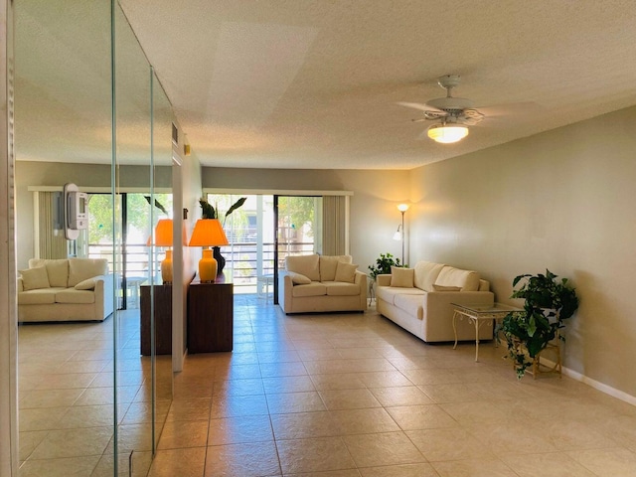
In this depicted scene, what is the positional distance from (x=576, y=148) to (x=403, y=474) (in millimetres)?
3400

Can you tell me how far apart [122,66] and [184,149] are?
9.23ft

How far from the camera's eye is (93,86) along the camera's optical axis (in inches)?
64.4

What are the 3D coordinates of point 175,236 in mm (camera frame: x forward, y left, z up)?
(4148, 1274, 22)

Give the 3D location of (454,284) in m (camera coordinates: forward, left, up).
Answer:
(6.04, -1.78, -0.60)

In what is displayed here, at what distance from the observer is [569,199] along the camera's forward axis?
14.6 feet

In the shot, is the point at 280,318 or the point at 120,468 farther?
the point at 280,318

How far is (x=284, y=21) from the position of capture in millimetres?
2244

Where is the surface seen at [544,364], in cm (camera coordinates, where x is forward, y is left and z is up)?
(477, -232, -129)

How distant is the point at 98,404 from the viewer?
1.67 meters

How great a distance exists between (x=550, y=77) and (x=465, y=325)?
3.31m

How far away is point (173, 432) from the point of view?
3.13 metres

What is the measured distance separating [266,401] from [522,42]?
3037 mm

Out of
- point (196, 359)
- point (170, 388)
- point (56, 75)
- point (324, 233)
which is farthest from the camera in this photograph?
point (324, 233)

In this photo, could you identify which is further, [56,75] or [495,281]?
[495,281]

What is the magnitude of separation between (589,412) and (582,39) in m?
2.71

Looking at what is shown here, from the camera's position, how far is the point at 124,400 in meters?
2.10

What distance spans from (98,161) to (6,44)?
24.3 inches

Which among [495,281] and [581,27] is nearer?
[581,27]

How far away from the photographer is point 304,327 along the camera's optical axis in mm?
6410

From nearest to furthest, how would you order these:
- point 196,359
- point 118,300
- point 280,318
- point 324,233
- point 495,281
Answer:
point 118,300
point 196,359
point 495,281
point 280,318
point 324,233

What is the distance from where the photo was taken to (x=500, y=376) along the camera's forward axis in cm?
439

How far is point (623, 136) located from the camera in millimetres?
3848
